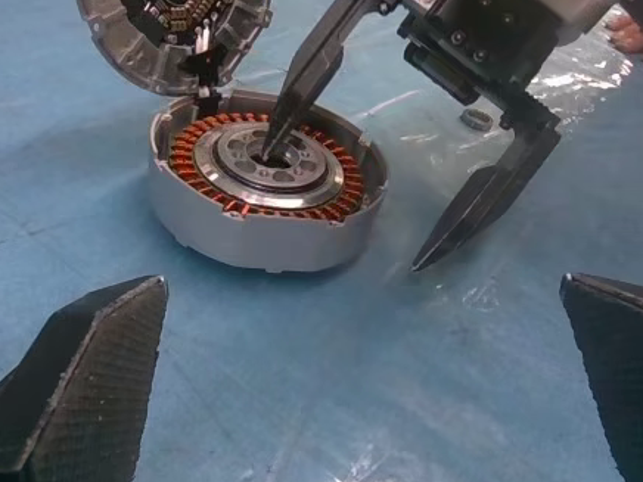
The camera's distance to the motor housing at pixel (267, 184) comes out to 20.9 cm.
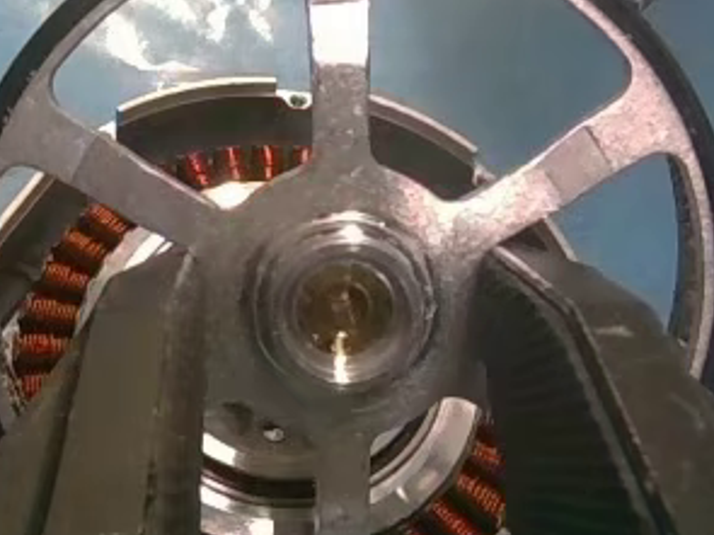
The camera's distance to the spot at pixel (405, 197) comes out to 9.5 cm.
